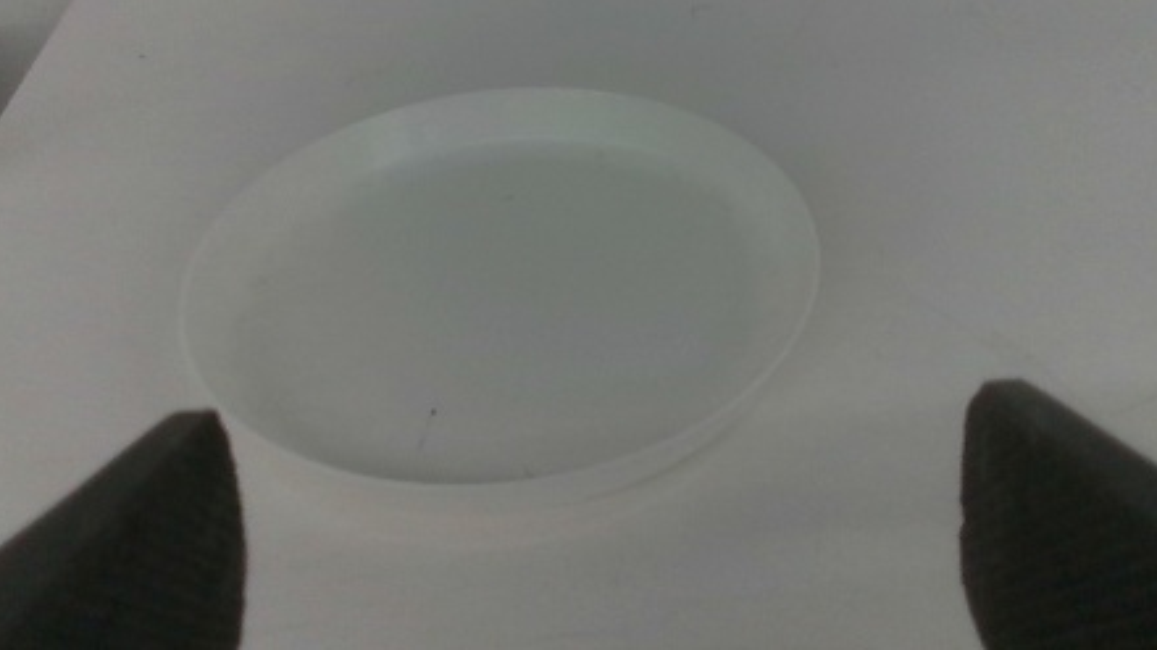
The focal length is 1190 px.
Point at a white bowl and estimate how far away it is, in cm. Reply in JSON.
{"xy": [500, 285], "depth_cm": 36.8}
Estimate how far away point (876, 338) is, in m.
0.339
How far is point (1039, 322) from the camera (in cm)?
34.0
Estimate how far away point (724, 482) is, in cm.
29.9
